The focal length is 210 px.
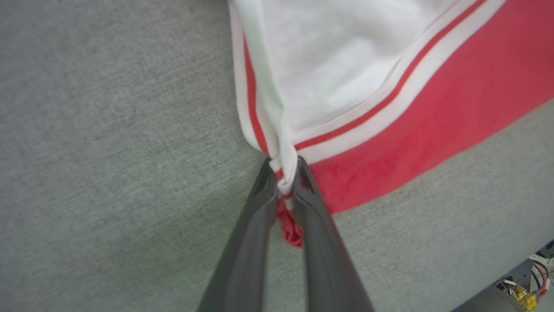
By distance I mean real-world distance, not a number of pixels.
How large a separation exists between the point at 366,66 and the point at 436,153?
60mm

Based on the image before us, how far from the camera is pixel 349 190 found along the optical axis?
10.5cm

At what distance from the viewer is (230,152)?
3.72 inches

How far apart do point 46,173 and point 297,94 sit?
0.11 m

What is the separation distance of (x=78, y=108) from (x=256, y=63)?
0.07 meters

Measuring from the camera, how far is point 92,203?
89 mm

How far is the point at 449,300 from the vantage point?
0.14 m

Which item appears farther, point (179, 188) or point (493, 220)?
point (493, 220)

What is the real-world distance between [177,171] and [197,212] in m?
0.02

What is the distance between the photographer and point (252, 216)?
6.9 centimetres

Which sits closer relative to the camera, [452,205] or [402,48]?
[402,48]

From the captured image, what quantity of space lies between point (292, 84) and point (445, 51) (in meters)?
0.07

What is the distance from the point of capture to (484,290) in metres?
0.14

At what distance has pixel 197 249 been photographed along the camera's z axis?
10.0cm

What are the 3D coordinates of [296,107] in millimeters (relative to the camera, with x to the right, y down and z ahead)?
(9, -18, 92)

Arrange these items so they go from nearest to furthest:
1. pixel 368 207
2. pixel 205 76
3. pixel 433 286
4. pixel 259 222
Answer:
1. pixel 259 222
2. pixel 205 76
3. pixel 368 207
4. pixel 433 286

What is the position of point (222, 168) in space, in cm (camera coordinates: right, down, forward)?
(-2.4, 0.9, 9.5)

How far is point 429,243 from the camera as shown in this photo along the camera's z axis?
0.12m

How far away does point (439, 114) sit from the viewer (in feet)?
0.34

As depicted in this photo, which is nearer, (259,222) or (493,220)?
(259,222)

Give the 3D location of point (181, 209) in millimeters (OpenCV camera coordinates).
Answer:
(-43, 28, 95)

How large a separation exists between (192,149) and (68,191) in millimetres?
57

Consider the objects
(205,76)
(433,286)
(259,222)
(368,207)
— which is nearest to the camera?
(259,222)
